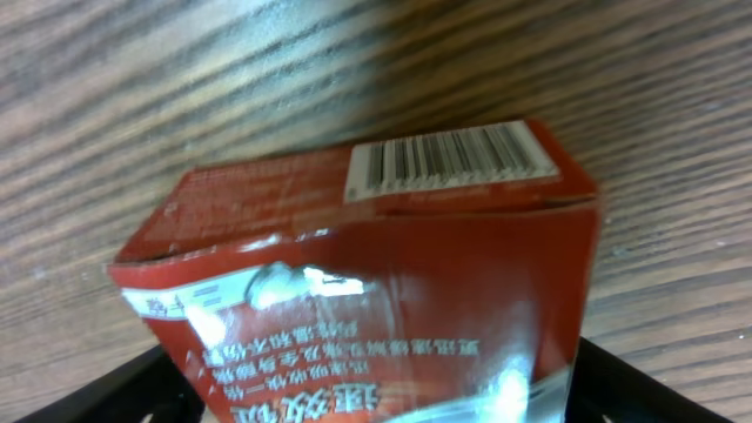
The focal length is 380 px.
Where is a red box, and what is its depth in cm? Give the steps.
Location: (350, 277)
Opposite edges: (113, 278), (588, 269)
Span in pixels = √((588 - 113)² + (278 - 269)²) = 475 px
Real span ≈ 7.1 cm
Distance = focal length × real span / span in pixels = 380 × 7.1 / 475 = 5.7 cm
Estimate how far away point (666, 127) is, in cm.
7.5
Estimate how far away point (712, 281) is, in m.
0.095
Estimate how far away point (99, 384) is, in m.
0.065
